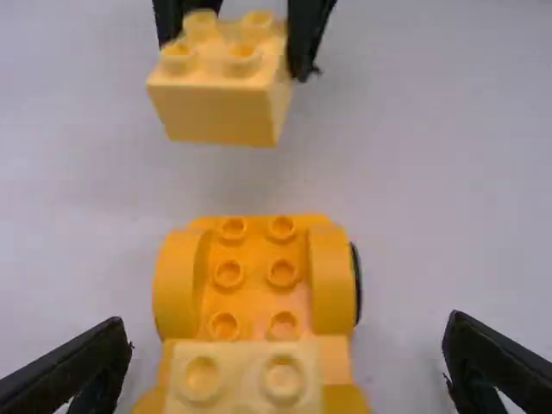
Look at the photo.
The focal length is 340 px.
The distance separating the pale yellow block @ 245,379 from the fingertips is 3 cm.
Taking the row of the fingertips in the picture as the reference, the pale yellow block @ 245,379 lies below it.
